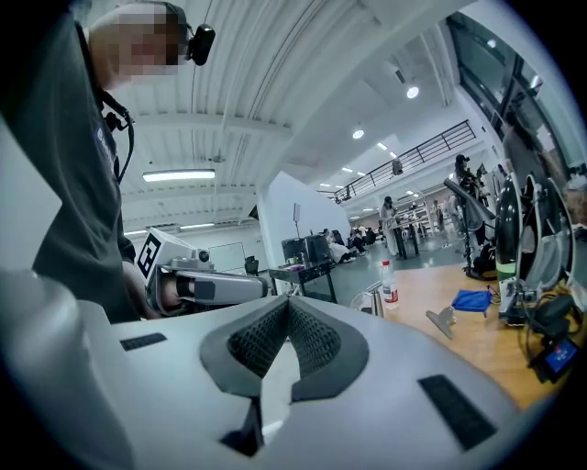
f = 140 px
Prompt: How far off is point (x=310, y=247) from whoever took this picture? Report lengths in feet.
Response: 12.0 ft

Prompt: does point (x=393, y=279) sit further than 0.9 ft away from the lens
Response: yes

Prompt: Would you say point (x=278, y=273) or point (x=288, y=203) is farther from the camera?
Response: point (x=288, y=203)

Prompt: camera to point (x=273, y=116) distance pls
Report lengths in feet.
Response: 5.2 ft

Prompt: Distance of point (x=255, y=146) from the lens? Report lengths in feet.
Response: 6.9 ft

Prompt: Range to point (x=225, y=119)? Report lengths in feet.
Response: 4.0 ft

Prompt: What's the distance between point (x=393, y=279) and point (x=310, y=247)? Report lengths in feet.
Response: 10.3 ft

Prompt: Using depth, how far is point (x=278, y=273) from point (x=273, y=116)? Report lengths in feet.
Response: 7.6 ft

